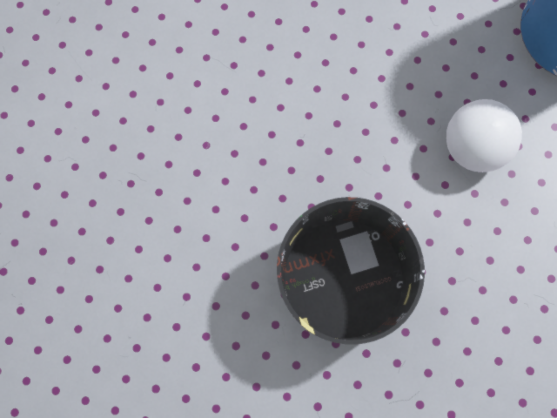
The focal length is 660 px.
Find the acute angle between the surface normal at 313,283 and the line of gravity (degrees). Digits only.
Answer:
0
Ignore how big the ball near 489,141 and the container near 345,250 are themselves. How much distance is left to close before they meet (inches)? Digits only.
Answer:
2.1
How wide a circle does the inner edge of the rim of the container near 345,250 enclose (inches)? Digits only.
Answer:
2.6
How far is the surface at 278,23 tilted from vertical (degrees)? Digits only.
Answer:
90
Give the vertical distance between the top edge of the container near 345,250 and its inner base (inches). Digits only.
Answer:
1.8
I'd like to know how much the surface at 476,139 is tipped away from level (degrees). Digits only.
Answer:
35
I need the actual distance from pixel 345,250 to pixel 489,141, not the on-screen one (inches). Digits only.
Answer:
3.8
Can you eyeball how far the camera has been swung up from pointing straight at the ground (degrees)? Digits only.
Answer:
11
